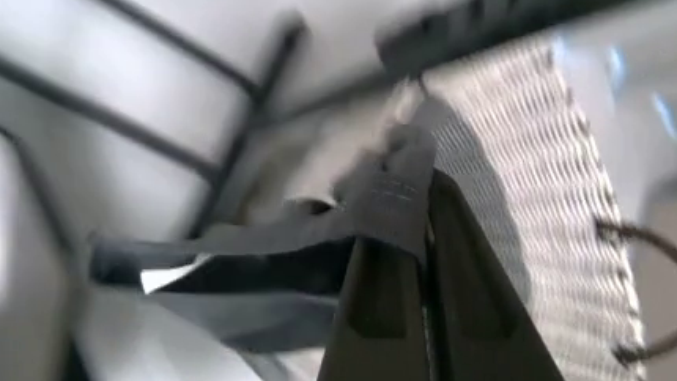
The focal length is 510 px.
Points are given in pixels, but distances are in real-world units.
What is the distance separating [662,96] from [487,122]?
0.864 metres

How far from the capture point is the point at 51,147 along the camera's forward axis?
0.662 m

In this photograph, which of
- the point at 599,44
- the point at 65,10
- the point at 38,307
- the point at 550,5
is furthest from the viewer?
the point at 599,44

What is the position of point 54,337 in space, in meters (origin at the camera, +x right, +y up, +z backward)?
(-0.250, -0.130, -0.459)

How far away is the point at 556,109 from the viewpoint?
0.470 metres

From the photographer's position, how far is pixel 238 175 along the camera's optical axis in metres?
0.734

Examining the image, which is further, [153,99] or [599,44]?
[599,44]

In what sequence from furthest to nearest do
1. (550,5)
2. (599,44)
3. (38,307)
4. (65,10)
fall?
(599,44) > (65,10) > (38,307) > (550,5)

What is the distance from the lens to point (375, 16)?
856mm

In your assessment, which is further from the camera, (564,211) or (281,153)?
(281,153)

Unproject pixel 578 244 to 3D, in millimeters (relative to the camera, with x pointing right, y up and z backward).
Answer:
(251, -57, -516)

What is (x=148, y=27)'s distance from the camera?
2.312 feet

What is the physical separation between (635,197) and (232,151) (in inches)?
37.62

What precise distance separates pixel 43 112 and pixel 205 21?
24.5 cm

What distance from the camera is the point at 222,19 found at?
75.0cm

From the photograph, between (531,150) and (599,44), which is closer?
(531,150)

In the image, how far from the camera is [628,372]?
0.482 metres

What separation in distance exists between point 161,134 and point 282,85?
7.41 inches

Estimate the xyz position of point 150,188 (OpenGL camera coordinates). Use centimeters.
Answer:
(-25.6, 0.4, -71.0)

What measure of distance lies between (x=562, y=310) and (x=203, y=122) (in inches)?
21.02

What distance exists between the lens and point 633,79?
1.120m

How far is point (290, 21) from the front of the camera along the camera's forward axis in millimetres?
793

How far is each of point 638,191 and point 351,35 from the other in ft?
2.653
